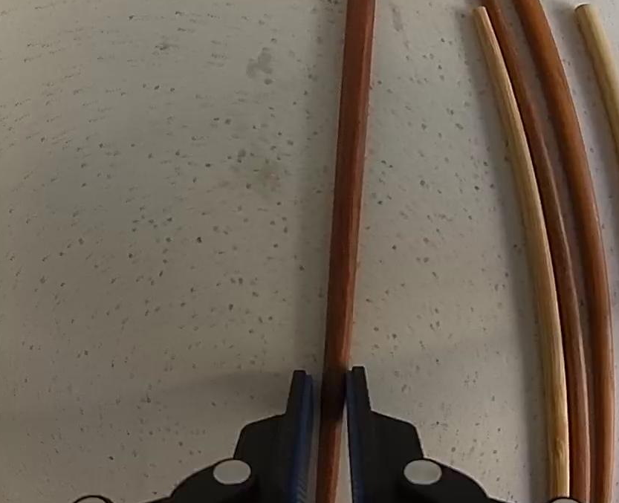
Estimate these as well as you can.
Pick the nearer of pixel x=102, y=109 and pixel x=205, y=481. pixel x=205, y=481
What's the as-the-crow-flies distance from pixel x=305, y=140 to pixel x=143, y=496 in inches? Leave out the unit. 5.0
How long would a straight line from pixel x=102, y=109 to pixel x=608, y=339 be in inches? Leave out the unit. 6.7
What's the z-distance of pixel x=305, y=140 from the camera in inches? Leave out the unit. 4.9
Report the depth value at pixel x=608, y=339. Measure in inches. Leave out the unit. 4.5
what depth is pixel x=450, y=218 at
Measure in inches. Leave out the unit. 4.8
